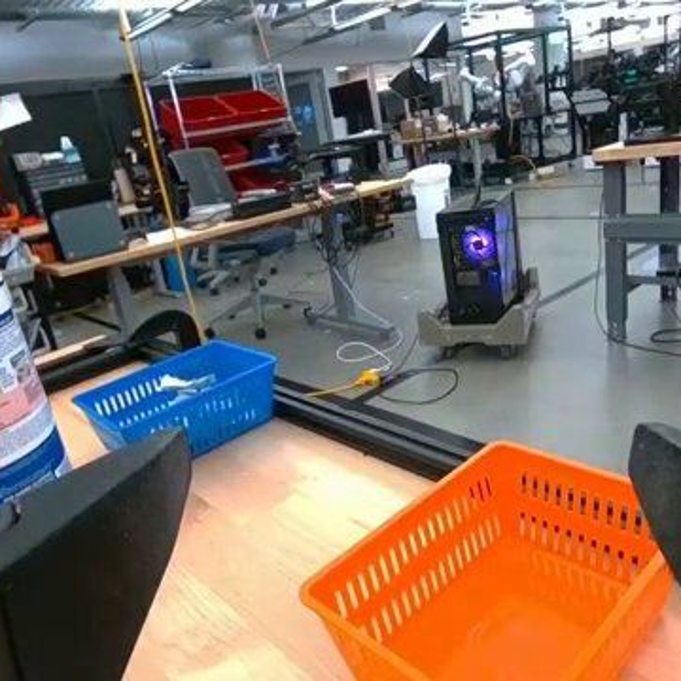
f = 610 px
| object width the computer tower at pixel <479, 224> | 32.0 cm. |
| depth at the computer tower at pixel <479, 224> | 237.2 cm. |
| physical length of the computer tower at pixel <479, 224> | 50.8 cm. |
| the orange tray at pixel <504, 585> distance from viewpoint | 32.0 cm. |
